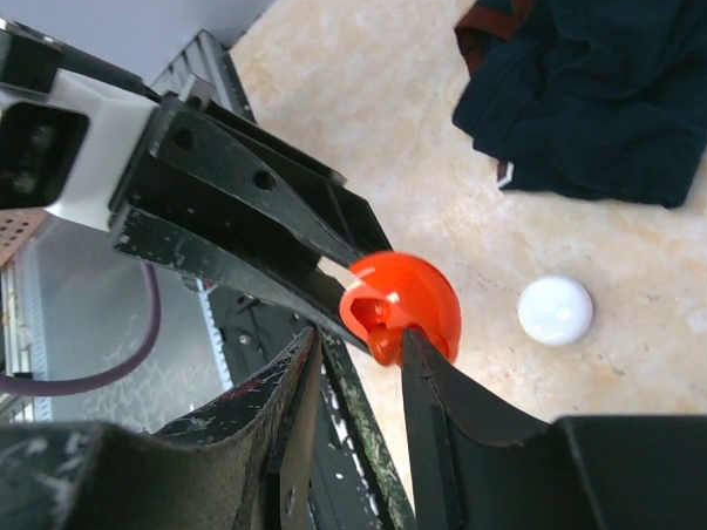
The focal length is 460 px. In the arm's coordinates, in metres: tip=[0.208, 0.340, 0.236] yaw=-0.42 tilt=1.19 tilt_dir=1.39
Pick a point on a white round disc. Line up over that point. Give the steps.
White round disc: pixel (556, 310)
Spot straight below the gripper: (392, 341)
Gap right in the picture ≈ 0.032 m
Gap up in the picture ≈ 0.035 m
Picture right, in the arm's axes = (cos(yaw), sin(yaw)) = (cos(-0.42), sin(-0.42)) = (0.913, -0.408)
Picture up, in the arm's axes = (-sin(yaw), cos(yaw)) = (0.408, 0.913)
Move = gap right × picture right + gap up × picture up = 0.032 × (0.913, -0.408) + 0.035 × (0.408, 0.913) = (0.043, 0.019) m
Goal = tip + move = (0.208, 0.340) + (0.043, 0.019) = (0.251, 0.359) m
Length of the move = √(0.043² + 0.019²) = 0.047 m
Already lined up (within 0.02 m)? 0.047 ≥ 0.02, so no
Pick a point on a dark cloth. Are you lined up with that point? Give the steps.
Dark cloth: pixel (598, 90)
Spot straight below the gripper: (392, 341)
Gap right in the picture ≈ 0.076 m
Gap up in the picture ≈ 0.173 m
Picture right, in the arm's axes = (cos(yaw), sin(yaw)) = (cos(-0.42), sin(-0.42)) = (0.913, -0.408)
Picture up, in the arm's axes = (-sin(yaw), cos(yaw)) = (0.408, 0.913)
Move = gap right × picture right + gap up × picture up = 0.076 × (0.913, -0.408) + 0.173 × (0.408, 0.913) = (0.140, 0.127) m
Goal = tip + move = (0.208, 0.340) + (0.140, 0.127) = (0.348, 0.467) m
Length of the move = √(0.140² + 0.127²) = 0.189 m
Lined up (within 0.02 m)? 0.189 ≥ 0.02, so no
